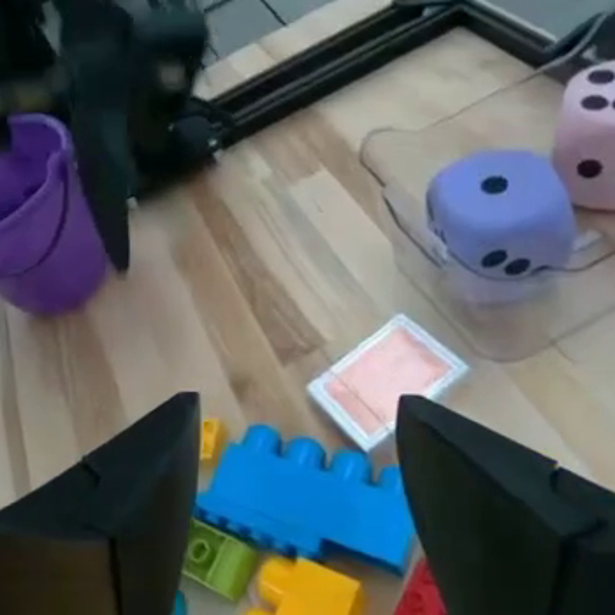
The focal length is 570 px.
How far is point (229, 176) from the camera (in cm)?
60.4
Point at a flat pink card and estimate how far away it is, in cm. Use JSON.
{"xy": [390, 380], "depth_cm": 39.1}
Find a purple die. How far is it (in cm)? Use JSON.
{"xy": [494, 208], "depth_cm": 36.5}
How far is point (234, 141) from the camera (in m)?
0.633
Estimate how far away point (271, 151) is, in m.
0.606
